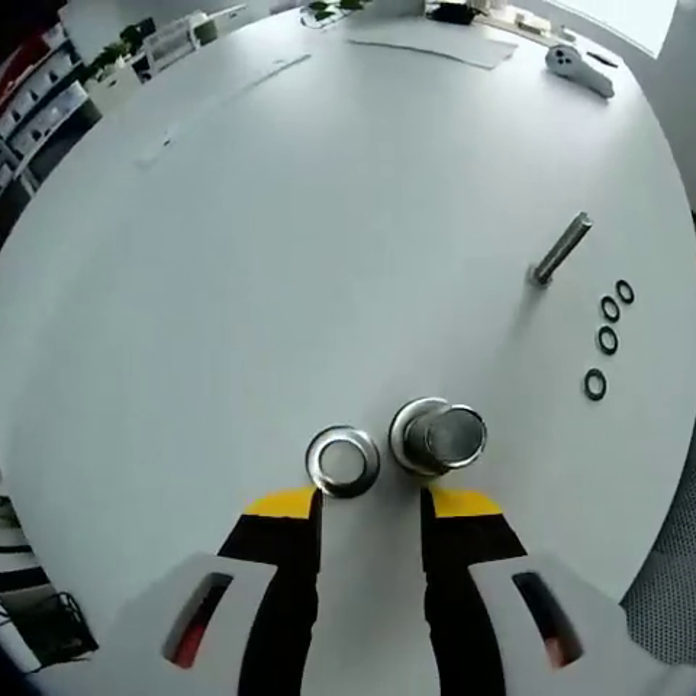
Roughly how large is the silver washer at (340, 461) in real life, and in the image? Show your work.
True span ≈ 3.7 cm
Edge pixels: (306, 461), (379, 461)
Span in the image = 379 - 306 = 73 px
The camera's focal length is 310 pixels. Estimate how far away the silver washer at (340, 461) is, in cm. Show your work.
Distance from the camera = focal length × true span / span in the image = 310 × 3.7 / 73 = 15.7 cm
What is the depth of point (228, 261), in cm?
18.3
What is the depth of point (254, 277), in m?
0.178
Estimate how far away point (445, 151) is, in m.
0.203
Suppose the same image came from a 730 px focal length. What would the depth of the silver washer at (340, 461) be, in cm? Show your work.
Distance from the camera = focal length × true span / span in the image = 730 × 3.7 / 73 = 37.0 cm
